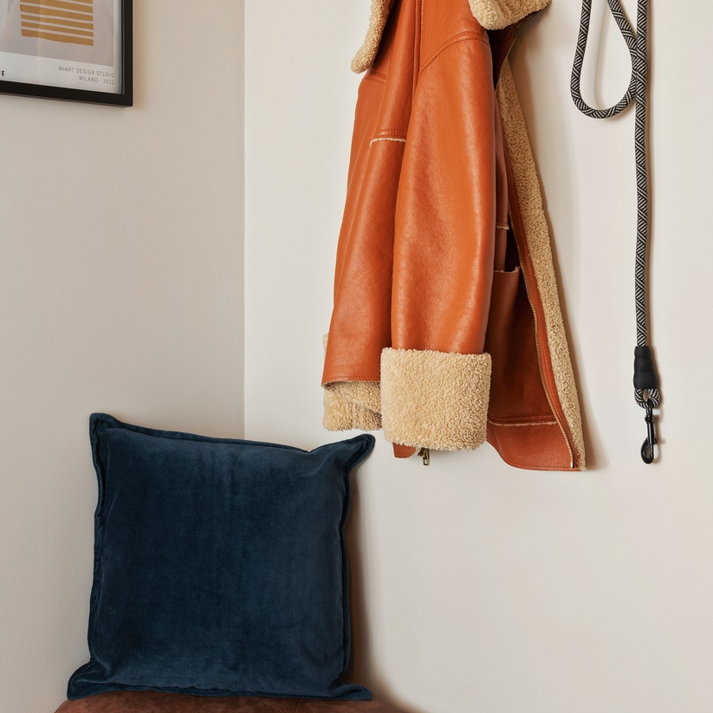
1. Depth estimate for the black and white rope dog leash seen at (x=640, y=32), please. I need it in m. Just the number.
1.46
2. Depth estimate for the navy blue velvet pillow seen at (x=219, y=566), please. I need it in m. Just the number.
1.75
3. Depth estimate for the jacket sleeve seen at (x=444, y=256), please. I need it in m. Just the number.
1.52
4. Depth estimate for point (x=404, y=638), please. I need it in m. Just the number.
1.80
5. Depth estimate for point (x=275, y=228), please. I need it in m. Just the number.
2.01
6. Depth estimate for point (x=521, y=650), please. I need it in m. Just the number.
1.62
